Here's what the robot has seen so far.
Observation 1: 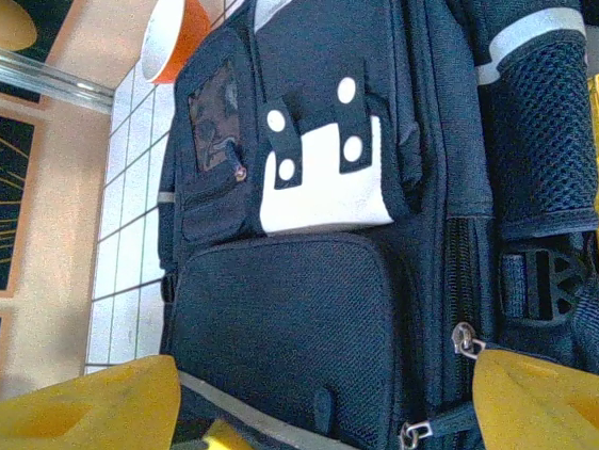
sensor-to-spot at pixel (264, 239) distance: 0.274 m
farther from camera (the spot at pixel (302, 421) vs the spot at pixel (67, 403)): the spot at pixel (302, 421)
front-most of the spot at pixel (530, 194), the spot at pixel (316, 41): the spot at pixel (530, 194)
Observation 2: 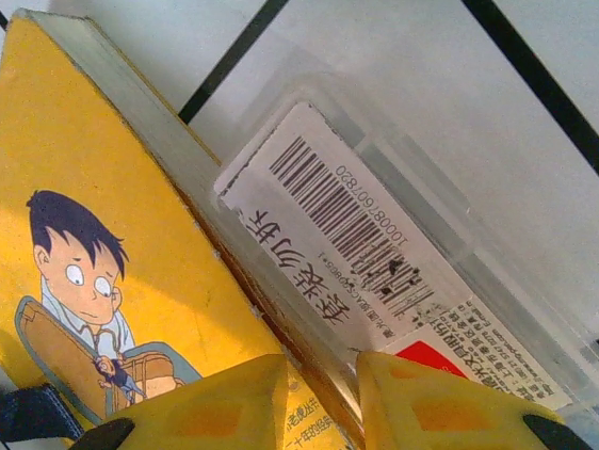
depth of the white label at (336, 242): 0.083 m
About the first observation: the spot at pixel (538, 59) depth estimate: 0.163 m
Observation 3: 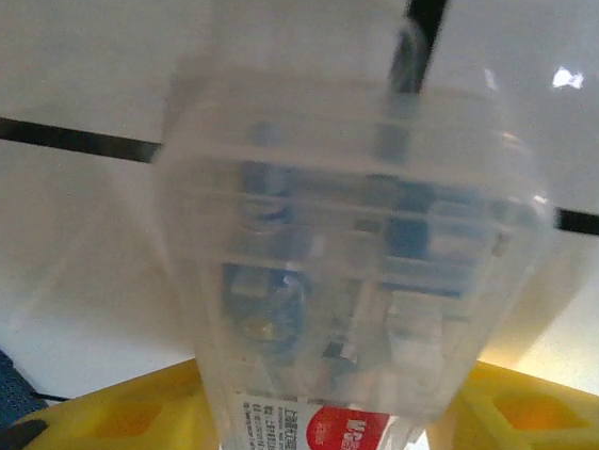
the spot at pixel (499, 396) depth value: 0.069 m
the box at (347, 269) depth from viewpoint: 0.052 m
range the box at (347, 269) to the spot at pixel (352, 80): 0.023 m
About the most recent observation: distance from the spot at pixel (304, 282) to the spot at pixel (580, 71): 0.040 m
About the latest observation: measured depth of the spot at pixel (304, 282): 0.054 m
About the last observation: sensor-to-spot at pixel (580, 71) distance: 0.045 m
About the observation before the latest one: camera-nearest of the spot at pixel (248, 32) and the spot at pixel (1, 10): the spot at pixel (248, 32)
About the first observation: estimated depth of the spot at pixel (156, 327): 0.503 m
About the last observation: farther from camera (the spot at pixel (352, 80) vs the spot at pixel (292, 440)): the spot at pixel (292, 440)
